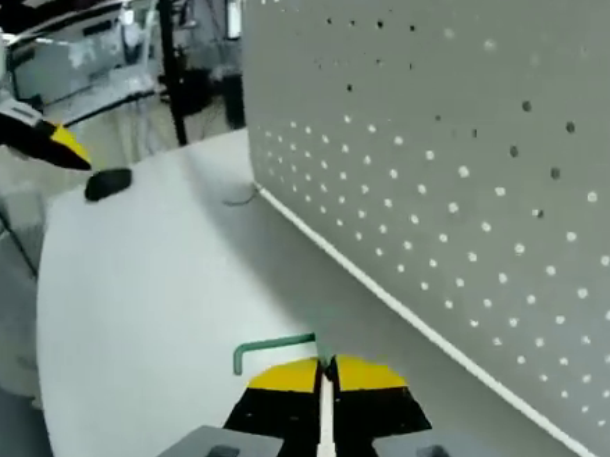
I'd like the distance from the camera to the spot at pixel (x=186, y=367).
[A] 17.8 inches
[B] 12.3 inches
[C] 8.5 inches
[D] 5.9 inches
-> C
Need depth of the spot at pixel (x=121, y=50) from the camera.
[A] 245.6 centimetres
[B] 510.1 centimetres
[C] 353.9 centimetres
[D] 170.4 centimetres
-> C
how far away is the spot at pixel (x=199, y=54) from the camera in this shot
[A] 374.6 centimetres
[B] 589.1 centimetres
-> A
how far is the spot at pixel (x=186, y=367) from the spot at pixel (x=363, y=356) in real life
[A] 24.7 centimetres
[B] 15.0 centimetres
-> B
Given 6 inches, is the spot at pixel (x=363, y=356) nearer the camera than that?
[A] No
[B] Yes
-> A
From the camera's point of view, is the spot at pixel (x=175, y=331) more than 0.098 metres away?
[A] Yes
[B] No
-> A
